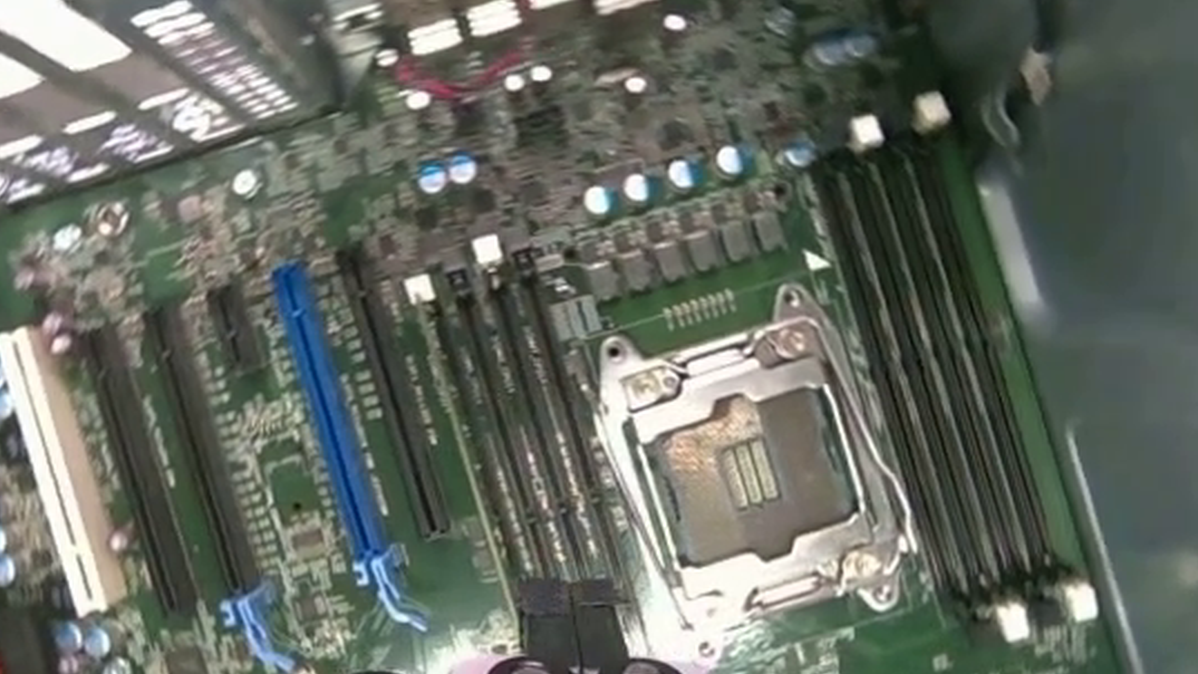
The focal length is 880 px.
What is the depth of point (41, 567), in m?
0.27
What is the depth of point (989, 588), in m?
0.26
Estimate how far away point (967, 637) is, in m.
0.27
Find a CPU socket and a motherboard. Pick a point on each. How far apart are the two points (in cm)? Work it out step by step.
CPU socket: at (752, 474), depth ≈ 26.6 cm
Motherboard: at (639, 313), depth ≈ 26.9 cm
Gap across the image ≈ 5.9 cm
Depth gap = 26.9 - 26.6 = 0.3 cm
Total distance = sqrt(gap across the image^2 + depth gap^2) = sqrt(5.9^2 + 0.3^2) = 5.9 cm
